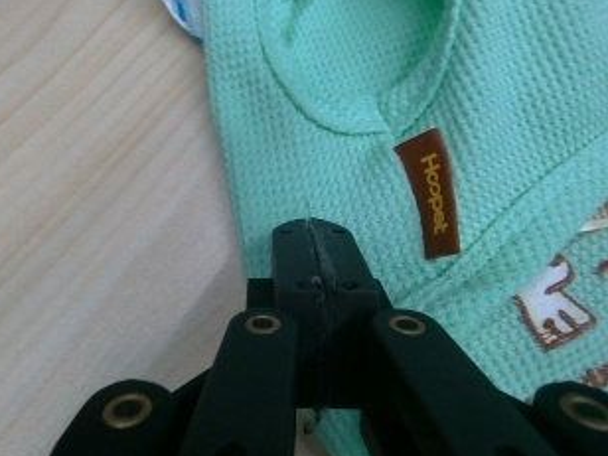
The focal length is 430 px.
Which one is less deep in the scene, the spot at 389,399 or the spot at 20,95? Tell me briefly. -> Closer: the spot at 389,399
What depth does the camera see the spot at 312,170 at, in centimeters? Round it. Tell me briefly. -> Depth: 11 centimeters.
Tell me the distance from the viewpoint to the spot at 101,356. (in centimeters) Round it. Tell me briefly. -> Depth: 11 centimeters.
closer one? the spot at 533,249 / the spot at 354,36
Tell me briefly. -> The spot at 533,249 sits closer.
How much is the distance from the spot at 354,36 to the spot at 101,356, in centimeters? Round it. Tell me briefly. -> ~11 centimeters
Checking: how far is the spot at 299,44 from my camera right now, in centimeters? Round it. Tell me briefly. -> Its depth is about 12 centimeters.
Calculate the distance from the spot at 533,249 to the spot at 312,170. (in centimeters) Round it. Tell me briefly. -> It's about 5 centimeters.
